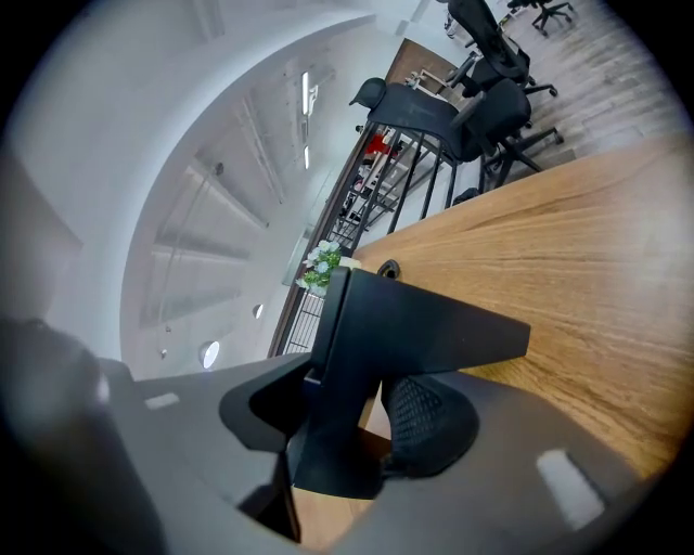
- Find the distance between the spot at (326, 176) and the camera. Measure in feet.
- ~18.3 ft
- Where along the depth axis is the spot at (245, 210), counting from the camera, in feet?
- ~13.0 ft
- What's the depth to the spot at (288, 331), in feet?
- ~2.8 ft
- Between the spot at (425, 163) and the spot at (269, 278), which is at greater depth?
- the spot at (269, 278)
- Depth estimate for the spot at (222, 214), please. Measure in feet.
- ~10.9 ft
